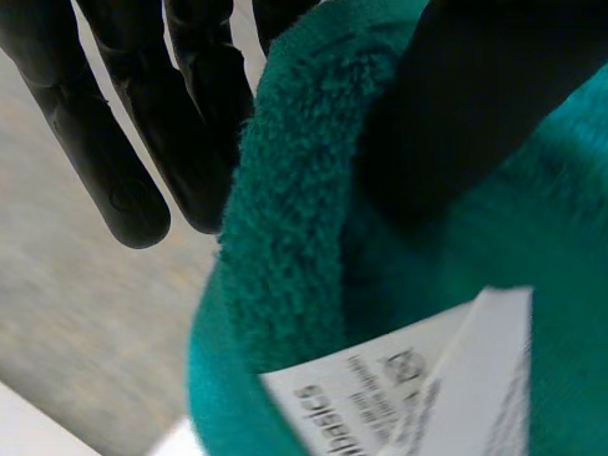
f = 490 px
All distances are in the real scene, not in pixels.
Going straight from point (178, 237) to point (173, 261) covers 3 centimeters.
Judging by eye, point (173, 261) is 65 centimeters from the camera.
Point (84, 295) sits 63 centimeters from the camera.
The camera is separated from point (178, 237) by 65 centimeters.
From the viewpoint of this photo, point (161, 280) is 65 centimeters away.
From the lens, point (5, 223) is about 58 centimeters away.
